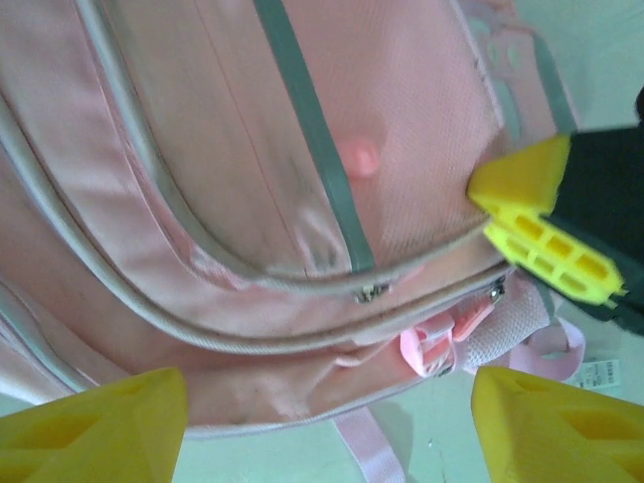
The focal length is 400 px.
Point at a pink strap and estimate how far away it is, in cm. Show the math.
Position in the image: (365, 440)
Edge pixels: (354, 458), (387, 440)
Size in pixels = √((387 - 354)² + (458 - 440)²) = 38 px
Physical size ≈ 2.6 cm
Distance from the camera = focal length · physical size / size in pixels = 400 · 2.6 / 38 = 27.4 cm
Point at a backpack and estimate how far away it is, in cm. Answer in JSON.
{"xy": [276, 121], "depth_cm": 13.0}
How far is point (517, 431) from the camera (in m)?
0.074
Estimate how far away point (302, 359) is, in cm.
16.8
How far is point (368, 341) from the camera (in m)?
0.176
